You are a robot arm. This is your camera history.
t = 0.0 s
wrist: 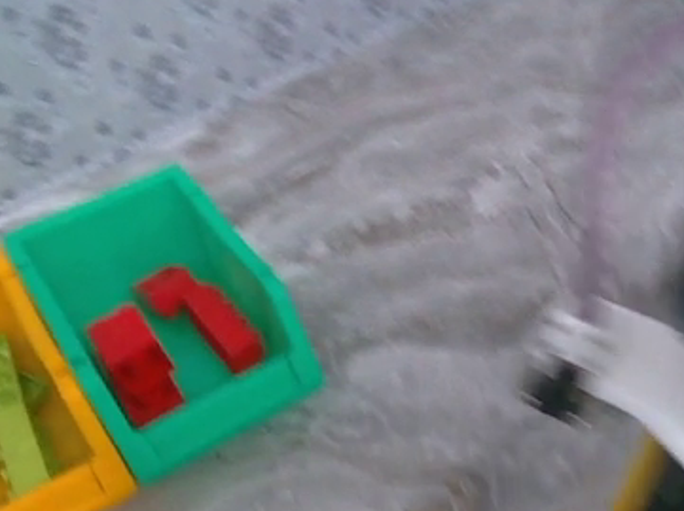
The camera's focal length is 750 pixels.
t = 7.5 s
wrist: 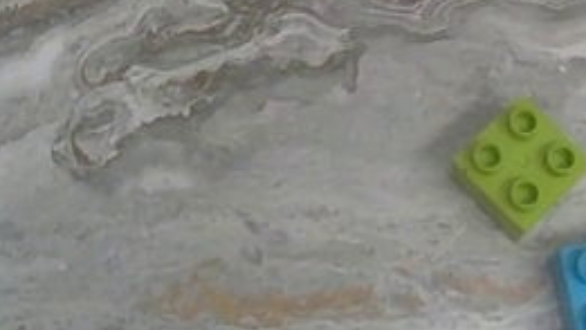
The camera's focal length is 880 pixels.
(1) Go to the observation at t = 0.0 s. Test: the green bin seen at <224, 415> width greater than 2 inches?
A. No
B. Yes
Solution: B
